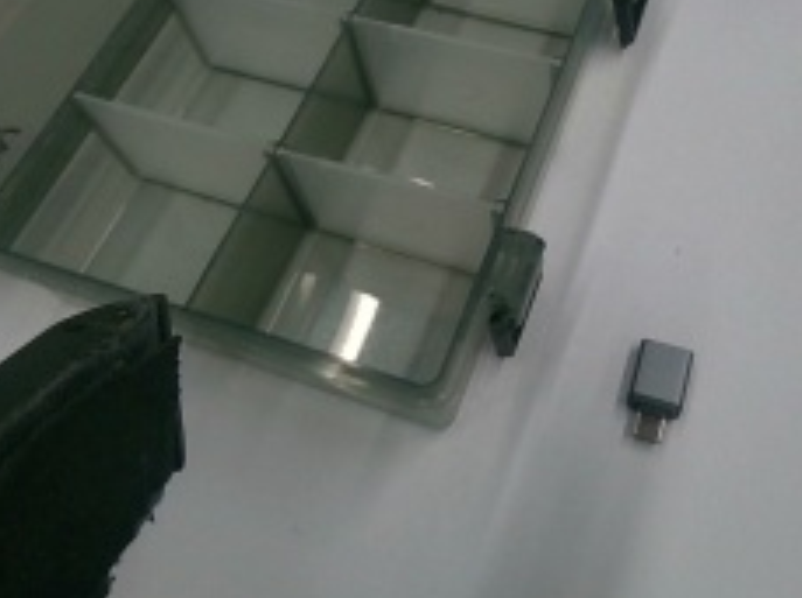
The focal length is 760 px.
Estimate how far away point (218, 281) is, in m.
0.191
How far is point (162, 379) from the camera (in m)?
0.080
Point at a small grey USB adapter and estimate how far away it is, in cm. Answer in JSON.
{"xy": [663, 361], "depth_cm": 20.5}
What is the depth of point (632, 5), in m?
0.245
